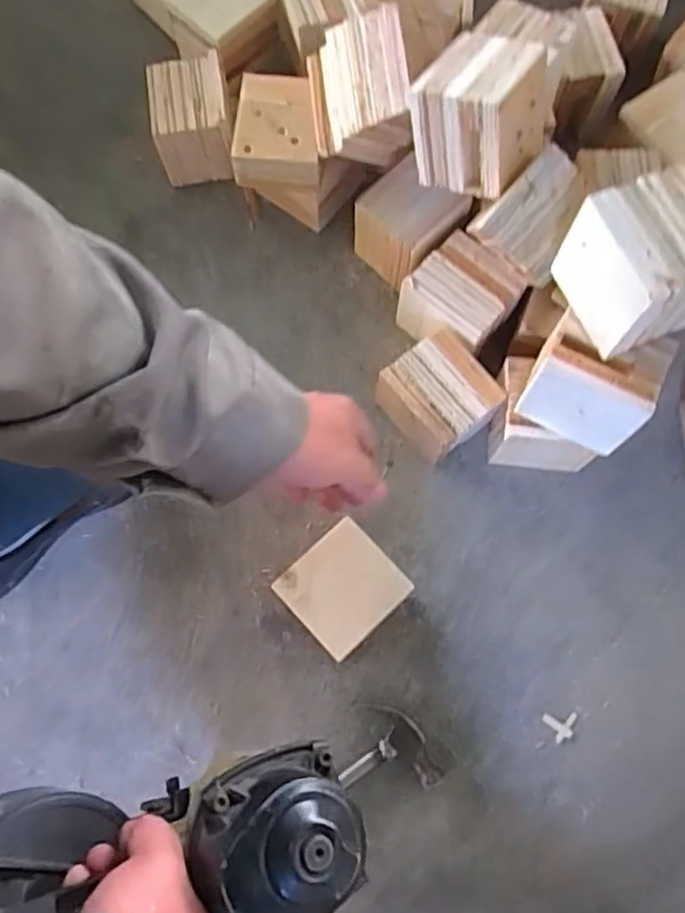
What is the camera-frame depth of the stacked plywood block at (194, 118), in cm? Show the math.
Opposite edges: (180, 59), (198, 184)
Actual size across the line of sight ≈ 14.1 cm
Size in pixels = sqrt((198 - 180)^2 + (184 - 59)^2) = 126 px
Focal length ≈ 670 px
Depth = focal length * actual size / size in pixels = 670 * 14.1 / 126 = 75.0 cm
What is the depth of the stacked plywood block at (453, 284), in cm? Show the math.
Opposite edges: (490, 251), (417, 341)
Actual size across the line of sight ≈ 11.7 cm
Size in pixels = sqrt((490 - 417)^2 + (341 - 251)^2) = 116 px
Depth = focal length * actual size / size in pixels = 670 * 11.7 / 116 = 67.6 cm
